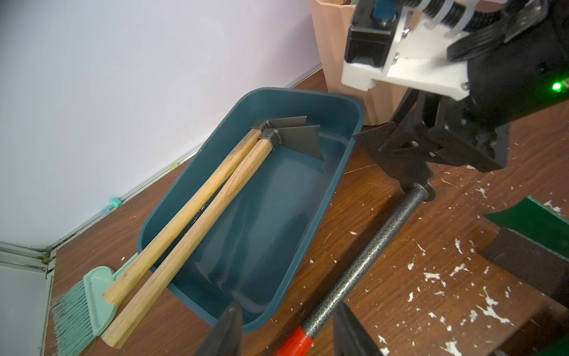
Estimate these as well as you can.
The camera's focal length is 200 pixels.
Horizontal side of the dark speckled metal shaft where the fingertips appear: left
Which way the red grip moves to reach the dark speckled metal shaft, left or right in the image: right.
For the blade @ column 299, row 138 versus the red grip in the camera frame, the vertical direction is up.
Carrying the dark speckled metal shaft to the blade means a horizontal move to the left in the frame.
Pushing the blade to the red grip moves it, in depth from the camera, closer
In image terms, the vertical direction the blade must move to reach the dark speckled metal shaft is down.
